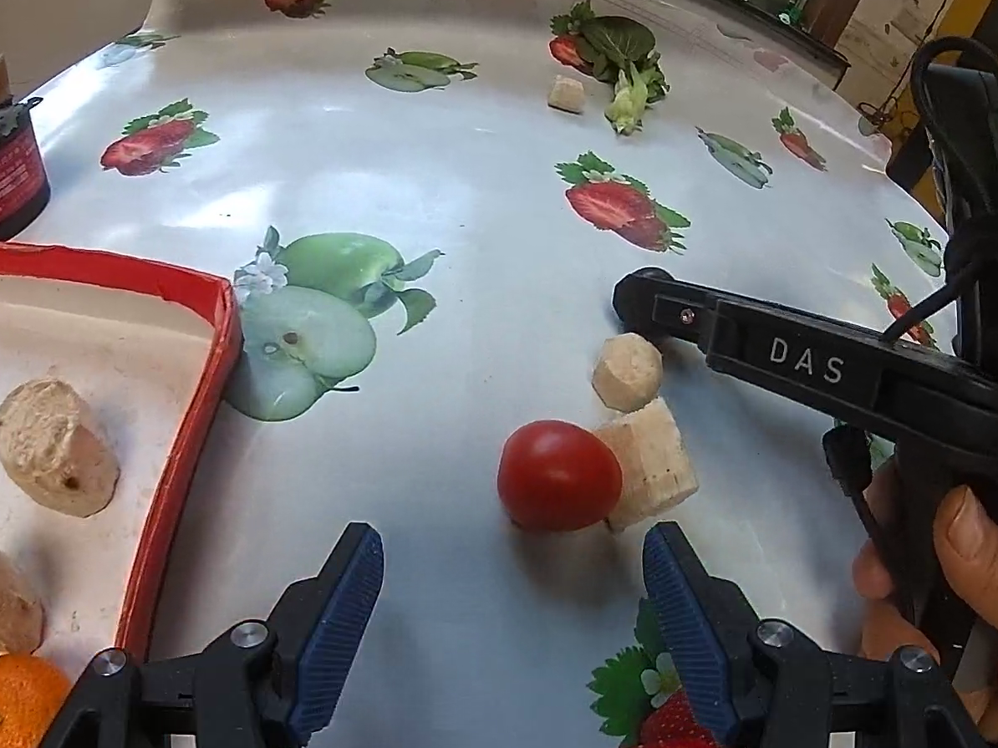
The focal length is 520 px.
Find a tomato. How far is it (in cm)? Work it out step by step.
Location: (558, 478)
Edge pixels: (498, 475), (621, 475)
Apparent size = 621 − 498 = 123 px
Real size ≈ 3.4 cm
Depth = focal length × real size / apparent size = 520 × 3.4 / 123 = 14.4 cm
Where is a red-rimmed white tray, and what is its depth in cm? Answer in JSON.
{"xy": [135, 361], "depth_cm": 14.0}
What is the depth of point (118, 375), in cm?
13.6
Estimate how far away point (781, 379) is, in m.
0.112
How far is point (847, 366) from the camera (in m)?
0.098
